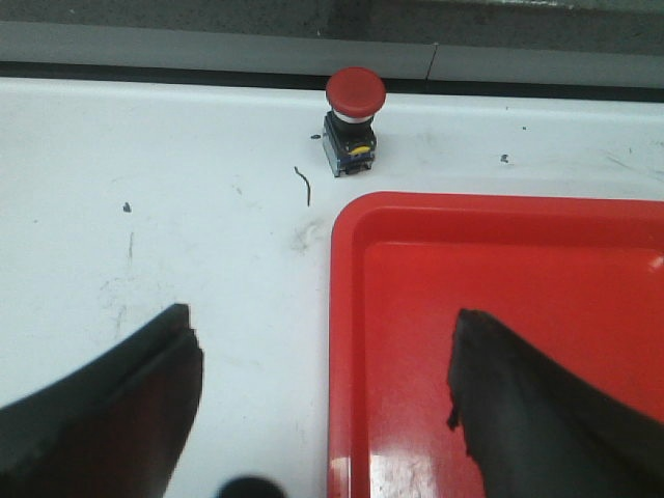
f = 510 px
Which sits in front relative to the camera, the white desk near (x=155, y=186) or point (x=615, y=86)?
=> The white desk near (x=155, y=186)
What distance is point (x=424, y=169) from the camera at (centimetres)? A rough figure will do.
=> 38 centimetres
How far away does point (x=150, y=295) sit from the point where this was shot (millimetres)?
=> 328 millimetres
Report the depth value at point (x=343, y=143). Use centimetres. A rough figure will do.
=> 35 centimetres
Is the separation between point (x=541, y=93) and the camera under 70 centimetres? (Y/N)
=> Y
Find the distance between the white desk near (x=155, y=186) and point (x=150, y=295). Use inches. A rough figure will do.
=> 3 inches
